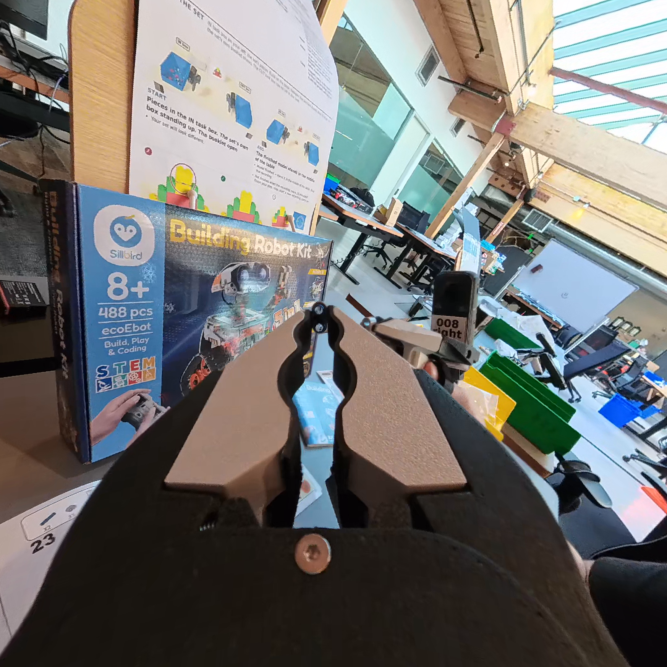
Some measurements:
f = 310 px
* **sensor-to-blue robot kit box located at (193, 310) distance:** 29.4 cm
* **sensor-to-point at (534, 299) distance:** 359.1 cm
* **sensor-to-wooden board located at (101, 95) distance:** 25.4 cm
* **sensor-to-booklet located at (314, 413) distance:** 48.0 cm
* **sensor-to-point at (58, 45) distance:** 280.5 cm
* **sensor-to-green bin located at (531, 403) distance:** 84.1 cm
